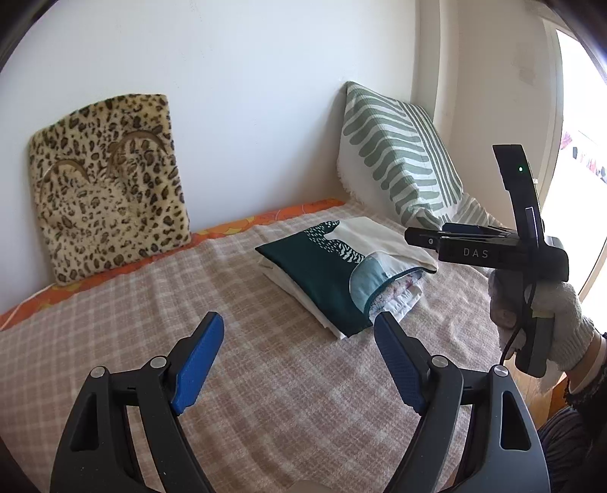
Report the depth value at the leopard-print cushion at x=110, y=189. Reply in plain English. Its depth is about 35.2 cm.
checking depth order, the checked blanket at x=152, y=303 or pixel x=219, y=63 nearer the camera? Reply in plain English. The checked blanket at x=152, y=303 is closest.
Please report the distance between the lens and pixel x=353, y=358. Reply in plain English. About 27.6 cm from the camera.
